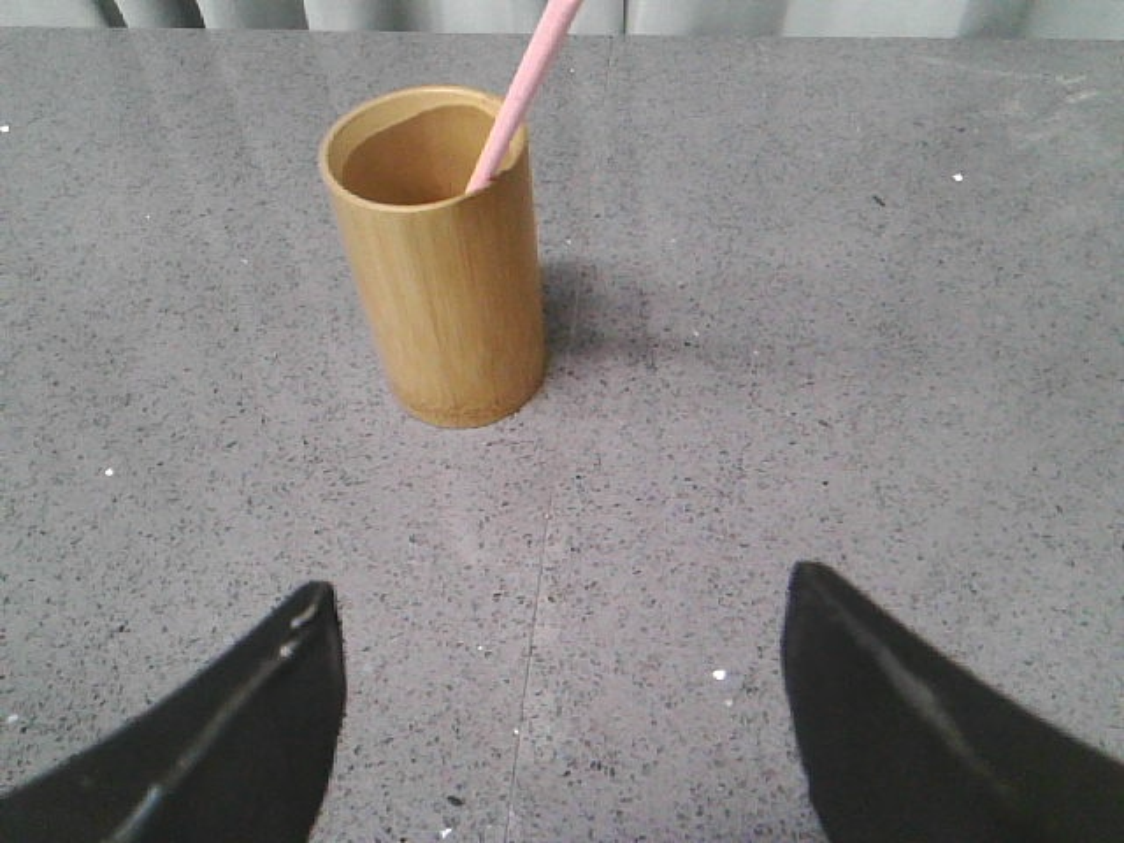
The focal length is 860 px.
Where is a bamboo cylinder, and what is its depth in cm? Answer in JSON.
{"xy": [443, 259], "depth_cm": 32.3}
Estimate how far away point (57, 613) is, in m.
0.35
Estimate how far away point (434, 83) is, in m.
0.61
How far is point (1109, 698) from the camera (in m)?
0.31
